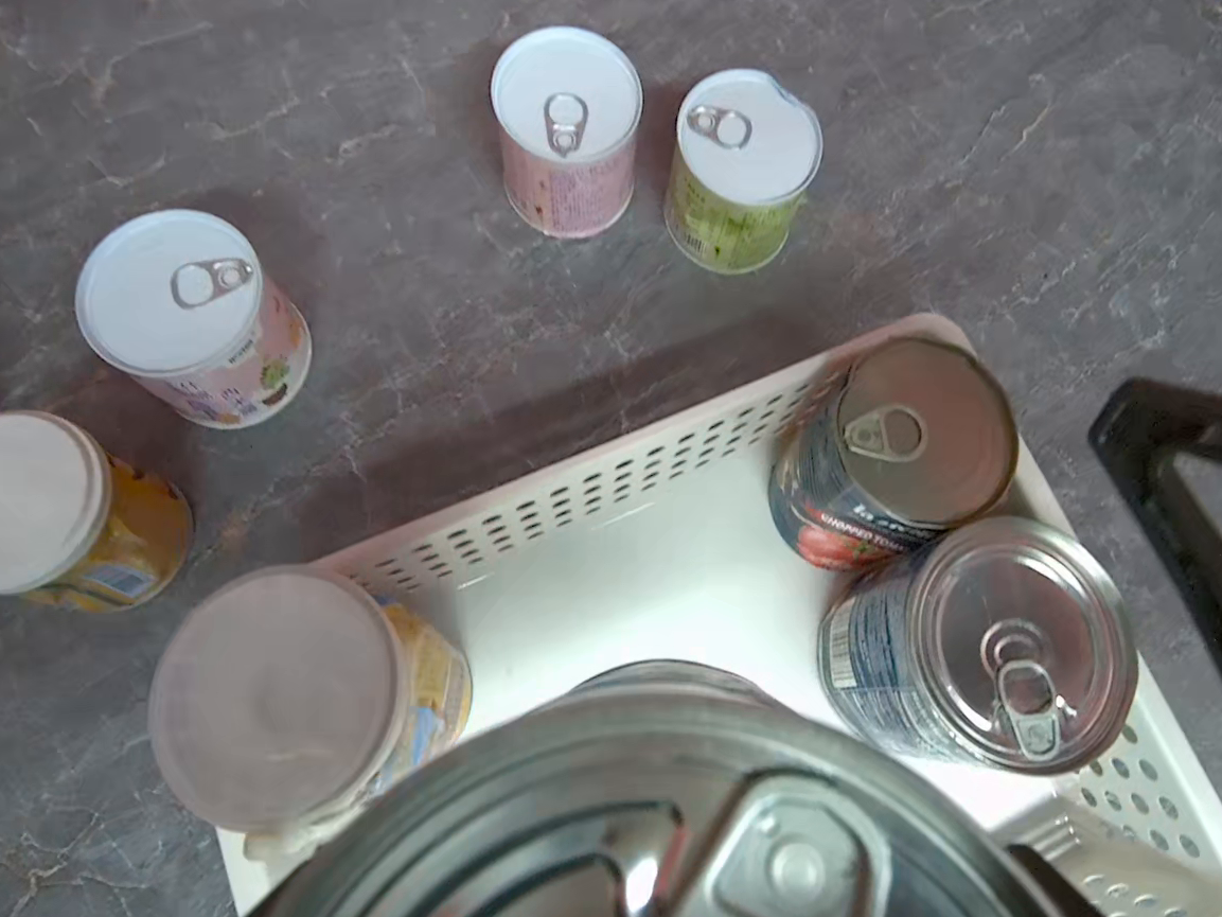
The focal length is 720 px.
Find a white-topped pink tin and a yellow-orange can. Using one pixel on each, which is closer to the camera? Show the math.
White-topped pink tin: pixel (182, 312), depth: about 31.0 cm
Yellow-orange can: pixel (29, 510), depth: about 26.8 cm
Comparison: 26.8 < 31.0
Closer to the camera: yellow-orange can
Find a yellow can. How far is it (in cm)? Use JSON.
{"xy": [304, 699], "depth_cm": 19.7}
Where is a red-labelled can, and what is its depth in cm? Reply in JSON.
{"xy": [898, 455], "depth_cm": 27.4}
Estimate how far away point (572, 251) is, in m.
0.405
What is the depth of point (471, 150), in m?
0.415
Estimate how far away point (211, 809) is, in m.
0.188
